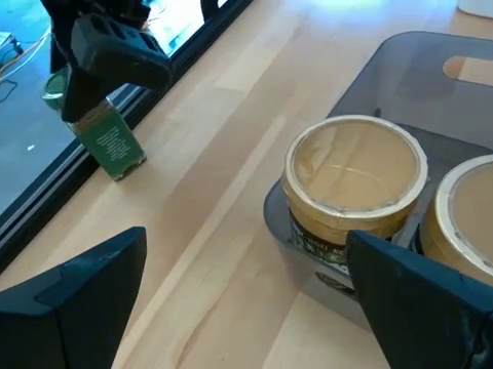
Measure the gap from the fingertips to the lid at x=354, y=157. Roughly 0.073 m.
